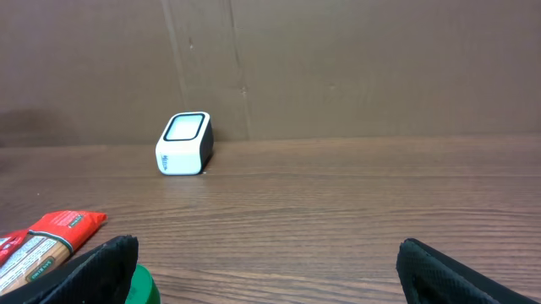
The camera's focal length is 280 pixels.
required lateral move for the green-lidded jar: left
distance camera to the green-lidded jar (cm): 21
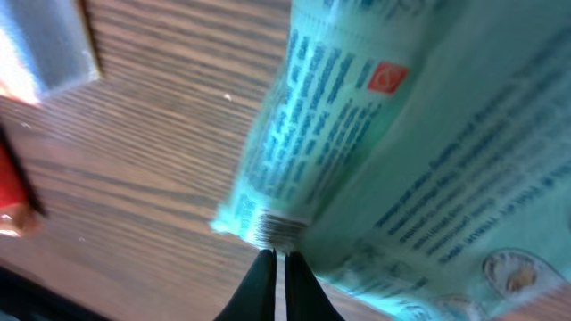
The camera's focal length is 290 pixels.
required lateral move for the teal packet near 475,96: right
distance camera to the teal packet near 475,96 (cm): 6
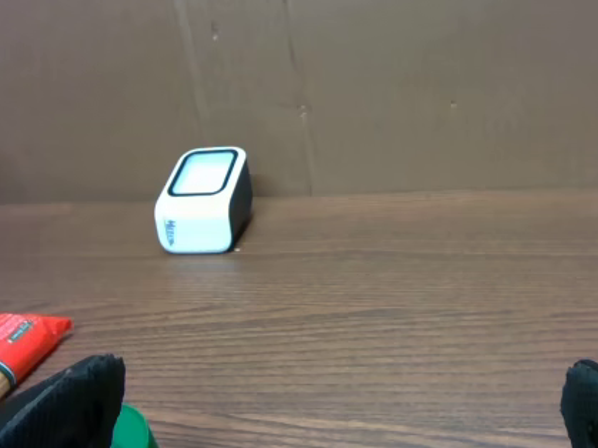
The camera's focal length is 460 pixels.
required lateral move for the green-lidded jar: left
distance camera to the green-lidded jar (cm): 21
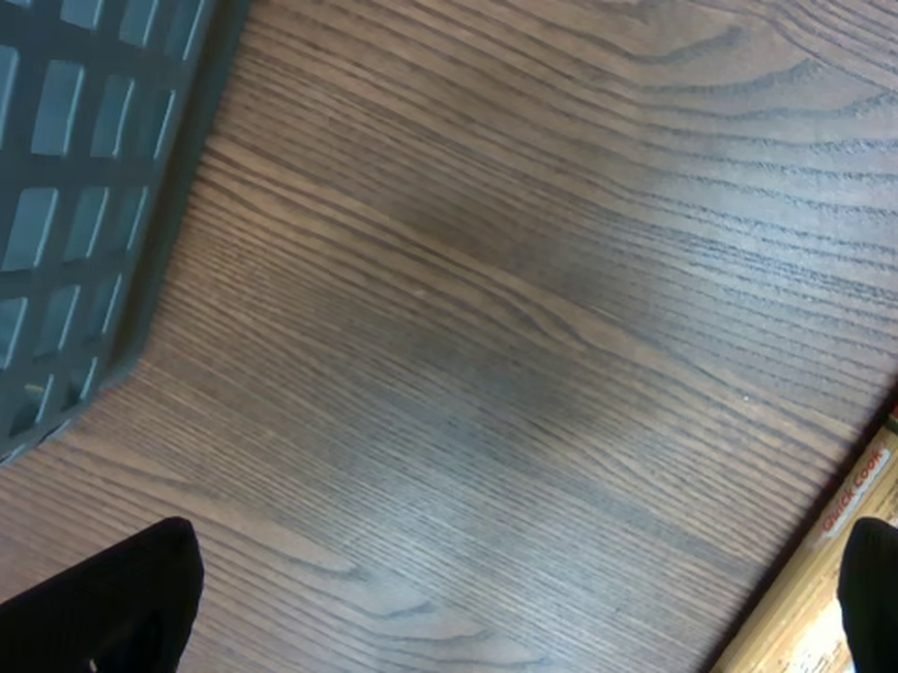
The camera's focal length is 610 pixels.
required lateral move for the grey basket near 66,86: left
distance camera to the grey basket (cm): 17
